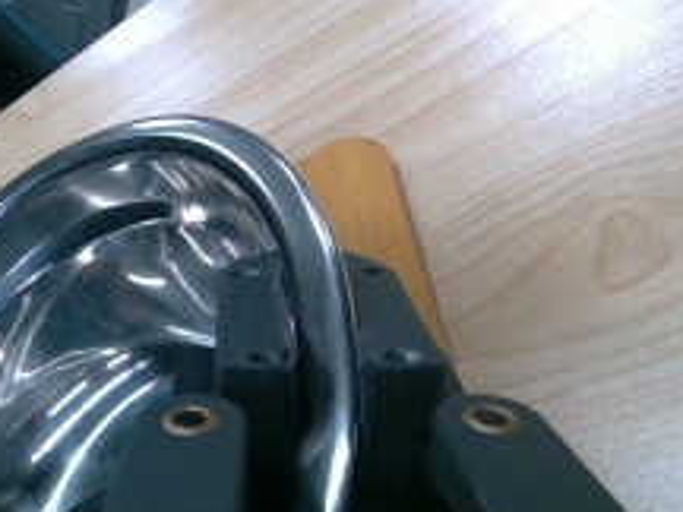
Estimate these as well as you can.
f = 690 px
The distance between the lens and point [377, 466] is 0.079 m.
The segment joining point [377, 466] and point [611, 172] has a length of 0.080 m.
Of point [611, 172] and point [270, 418], the one nearer the lens is point [270, 418].
Point [194, 488] lies at roughly 0.060 m from the camera.
Of point [355, 45] and point [602, 450], the one in front from the camera's view is point [602, 450].
The estimated depth of point [504, 365] from the camera is 0.123 m.
The distance from point [602, 450] to point [270, 418] is 0.059 m.
